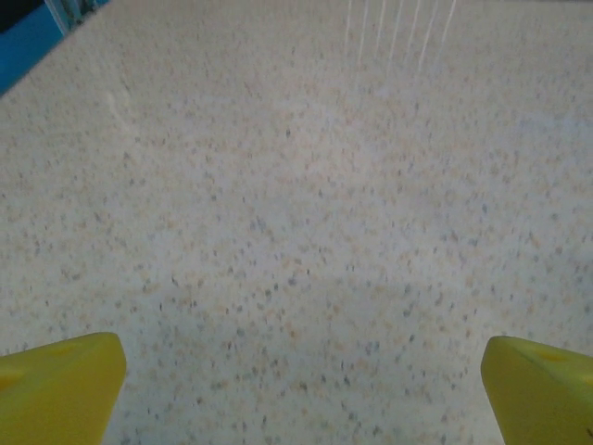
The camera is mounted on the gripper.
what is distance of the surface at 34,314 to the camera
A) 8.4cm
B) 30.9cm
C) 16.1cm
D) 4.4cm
C)

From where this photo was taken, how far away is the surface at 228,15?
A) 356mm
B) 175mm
A)

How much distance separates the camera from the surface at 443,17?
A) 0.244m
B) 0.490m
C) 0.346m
C)

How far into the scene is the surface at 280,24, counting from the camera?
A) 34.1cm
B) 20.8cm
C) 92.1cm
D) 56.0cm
A)

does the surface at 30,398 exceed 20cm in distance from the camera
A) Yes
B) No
B)

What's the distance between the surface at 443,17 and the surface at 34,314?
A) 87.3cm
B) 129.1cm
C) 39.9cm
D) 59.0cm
C)

